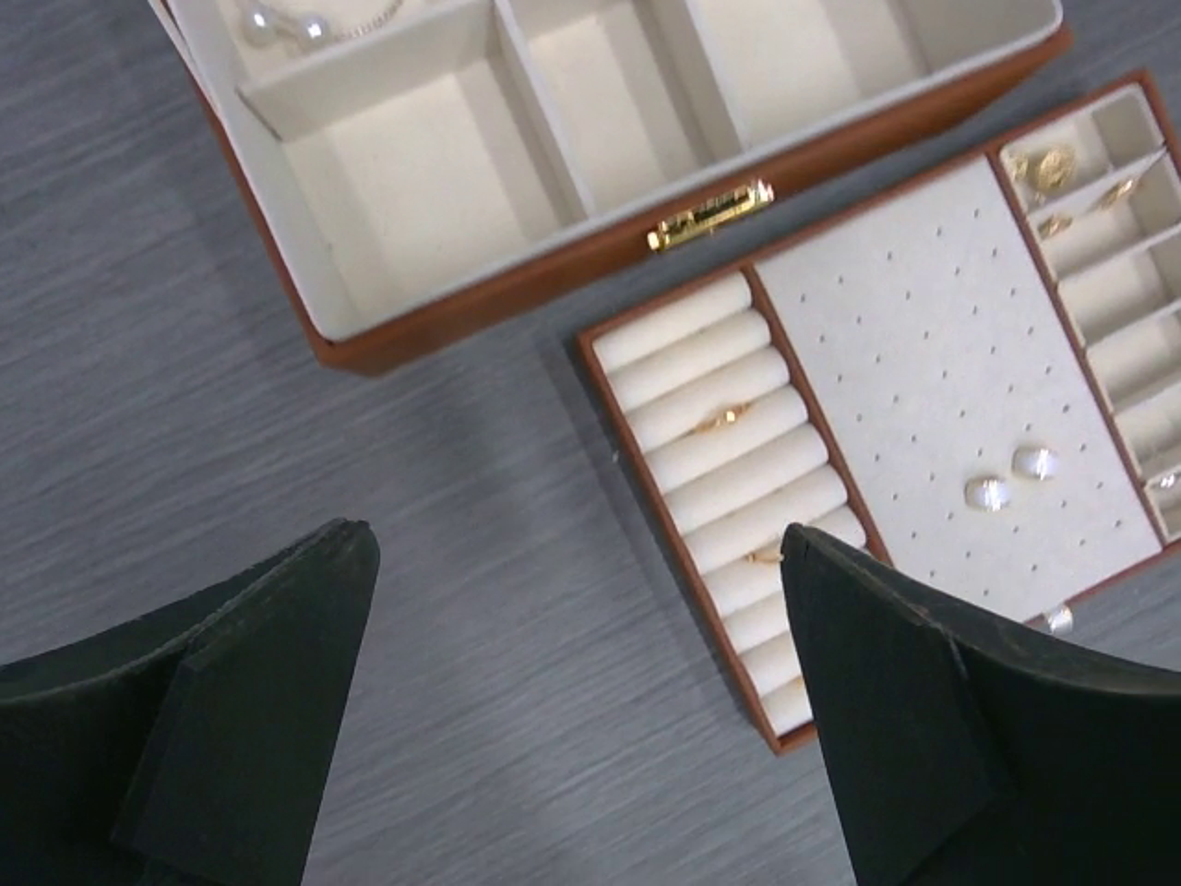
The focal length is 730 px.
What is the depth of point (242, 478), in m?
0.249
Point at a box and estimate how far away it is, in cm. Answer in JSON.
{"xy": [462, 165], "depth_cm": 24.7}
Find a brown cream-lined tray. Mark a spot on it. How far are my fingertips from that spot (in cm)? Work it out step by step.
Where the fingertips would meet: at (575, 535), depth ~ 14.9 cm
Brown cream-lined tray: at (858, 370), depth ~ 23.8 cm
Forward = object depth - fingertip depth = 23.8 - 14.9 = 8.9 cm
Right of the fingertips ~ 9.1 cm
Down from the fingertips ~ -4.3 cm
Distance = sqrt(forward**2 + right**2 + down**2) = sqrt(8.9**2 + 9.1**2 + (-4.3)**2) = 13.4 cm
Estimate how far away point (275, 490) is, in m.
0.250
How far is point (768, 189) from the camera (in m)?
0.202
